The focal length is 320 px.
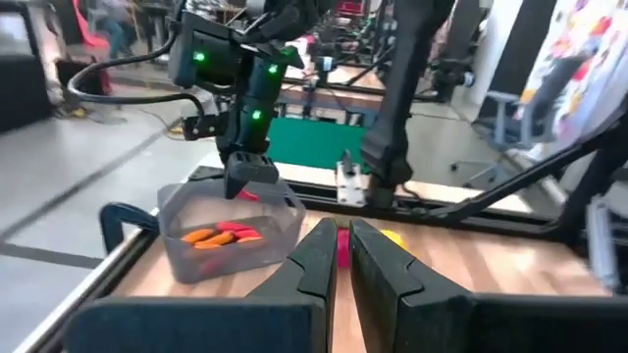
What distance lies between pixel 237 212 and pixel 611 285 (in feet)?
2.076

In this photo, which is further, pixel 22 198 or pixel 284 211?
pixel 22 198

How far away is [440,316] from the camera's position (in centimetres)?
4.3

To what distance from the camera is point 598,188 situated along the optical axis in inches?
21.71

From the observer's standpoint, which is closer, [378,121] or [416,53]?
[416,53]

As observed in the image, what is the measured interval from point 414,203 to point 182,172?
7.139 feet

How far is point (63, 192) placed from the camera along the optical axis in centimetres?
201.7

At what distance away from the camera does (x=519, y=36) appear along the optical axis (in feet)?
10.738

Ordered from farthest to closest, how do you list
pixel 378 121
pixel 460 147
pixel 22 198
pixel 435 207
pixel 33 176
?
pixel 460 147 > pixel 33 176 > pixel 22 198 > pixel 435 207 > pixel 378 121

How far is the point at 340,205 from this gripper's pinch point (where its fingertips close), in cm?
49.8

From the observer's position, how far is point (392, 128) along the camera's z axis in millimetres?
542

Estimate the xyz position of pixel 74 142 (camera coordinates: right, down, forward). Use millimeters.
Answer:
(-2046, -309, 2662)

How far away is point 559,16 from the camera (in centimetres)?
294.0

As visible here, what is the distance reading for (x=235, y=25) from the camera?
357 mm

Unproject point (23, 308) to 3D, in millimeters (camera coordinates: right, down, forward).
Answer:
(-1193, 527, 1285)

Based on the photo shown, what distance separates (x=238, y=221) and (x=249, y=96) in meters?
0.252

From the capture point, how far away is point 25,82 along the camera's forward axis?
2.734 meters

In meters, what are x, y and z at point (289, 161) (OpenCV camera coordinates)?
(-0.130, -0.089, 1.600)

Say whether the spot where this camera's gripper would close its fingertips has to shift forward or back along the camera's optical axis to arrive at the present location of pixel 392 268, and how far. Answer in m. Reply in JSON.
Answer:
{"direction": "back", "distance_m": 0.041}

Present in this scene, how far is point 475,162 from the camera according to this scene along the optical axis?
2.983m

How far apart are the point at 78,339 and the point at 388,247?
0.207 ft

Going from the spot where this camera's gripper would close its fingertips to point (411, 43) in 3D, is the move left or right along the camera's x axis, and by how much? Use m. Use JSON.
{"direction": "right", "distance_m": 0.137}

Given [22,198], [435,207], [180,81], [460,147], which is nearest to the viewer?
[180,81]

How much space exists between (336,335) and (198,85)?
0.331 metres

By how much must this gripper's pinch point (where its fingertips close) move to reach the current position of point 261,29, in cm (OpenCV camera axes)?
(-6.9, -18.0, 23.2)

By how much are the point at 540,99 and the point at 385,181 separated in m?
2.495

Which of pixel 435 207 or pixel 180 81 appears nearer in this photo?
pixel 180 81
